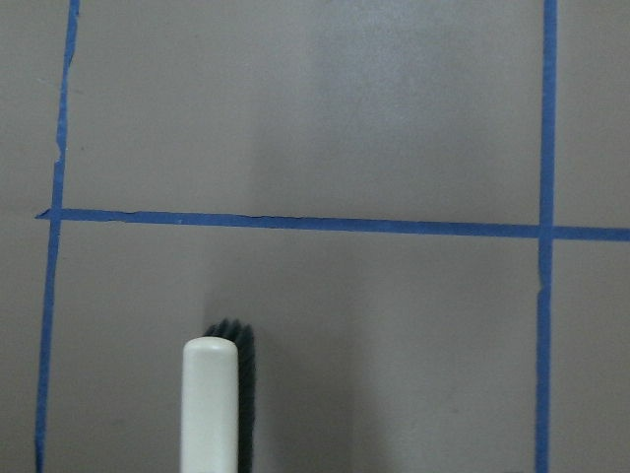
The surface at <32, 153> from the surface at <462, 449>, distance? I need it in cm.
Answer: 43.4 centimetres
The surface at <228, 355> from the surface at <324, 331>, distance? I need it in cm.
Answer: 8.0 centimetres
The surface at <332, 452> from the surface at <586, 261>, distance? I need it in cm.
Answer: 24.2 centimetres
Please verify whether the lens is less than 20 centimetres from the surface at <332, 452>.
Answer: no
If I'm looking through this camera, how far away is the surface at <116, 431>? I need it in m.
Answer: 0.378 metres
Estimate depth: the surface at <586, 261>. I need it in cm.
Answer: 34.0 centimetres
